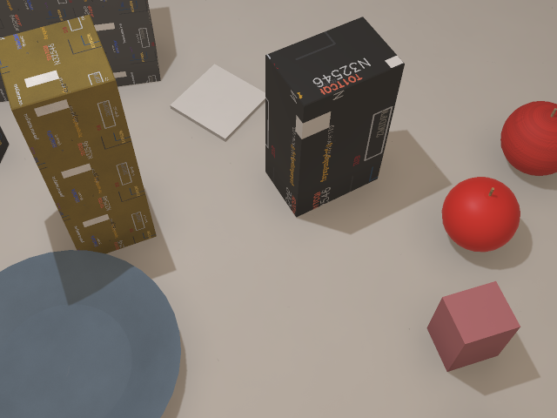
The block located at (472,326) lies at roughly 551 mm from the camera.
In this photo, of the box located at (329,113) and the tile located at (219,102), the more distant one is the tile.
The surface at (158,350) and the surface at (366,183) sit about 261 mm from each other.
